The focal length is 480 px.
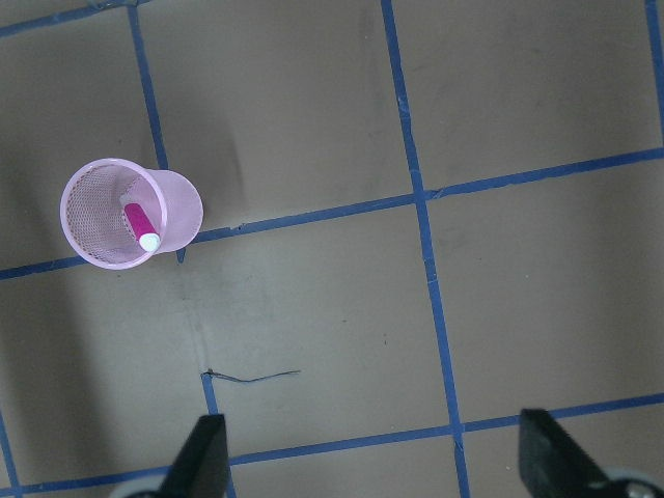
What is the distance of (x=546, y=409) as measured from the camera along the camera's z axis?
48.8cm

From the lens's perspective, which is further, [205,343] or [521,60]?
[205,343]

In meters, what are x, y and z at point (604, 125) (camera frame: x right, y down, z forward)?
(0.254, -0.117, 0.452)

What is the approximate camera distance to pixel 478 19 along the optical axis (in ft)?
1.475

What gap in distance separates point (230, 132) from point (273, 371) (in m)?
0.246

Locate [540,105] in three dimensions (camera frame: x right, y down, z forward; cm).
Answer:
(19.4, -13.5, 45.4)

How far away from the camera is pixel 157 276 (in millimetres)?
495

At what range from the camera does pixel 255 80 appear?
1.536ft

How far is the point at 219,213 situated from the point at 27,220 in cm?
20.3

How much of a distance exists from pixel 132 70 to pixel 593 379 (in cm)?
54.9

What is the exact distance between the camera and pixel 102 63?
18.72 inches

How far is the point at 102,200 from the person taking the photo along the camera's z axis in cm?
43.9

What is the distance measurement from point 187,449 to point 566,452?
0.095 metres

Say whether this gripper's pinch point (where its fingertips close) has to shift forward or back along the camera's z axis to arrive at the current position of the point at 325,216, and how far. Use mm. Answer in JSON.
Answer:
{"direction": "forward", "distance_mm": 318}

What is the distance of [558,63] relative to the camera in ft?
1.474

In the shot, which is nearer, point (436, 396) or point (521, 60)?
point (521, 60)

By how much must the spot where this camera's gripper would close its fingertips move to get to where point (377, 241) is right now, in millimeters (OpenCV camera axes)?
(31, -65, 317)

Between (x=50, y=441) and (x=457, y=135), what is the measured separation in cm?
53.5

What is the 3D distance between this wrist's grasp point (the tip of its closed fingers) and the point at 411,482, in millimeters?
394

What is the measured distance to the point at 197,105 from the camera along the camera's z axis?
18.66 inches

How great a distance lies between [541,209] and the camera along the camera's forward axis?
0.464 m

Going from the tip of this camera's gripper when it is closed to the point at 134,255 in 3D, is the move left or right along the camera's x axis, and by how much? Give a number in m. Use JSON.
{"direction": "left", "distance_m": 0.185}

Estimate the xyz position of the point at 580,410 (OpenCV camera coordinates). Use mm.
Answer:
(247, 162, 482)

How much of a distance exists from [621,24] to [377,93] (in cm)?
23.3

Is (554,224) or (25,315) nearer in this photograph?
(554,224)
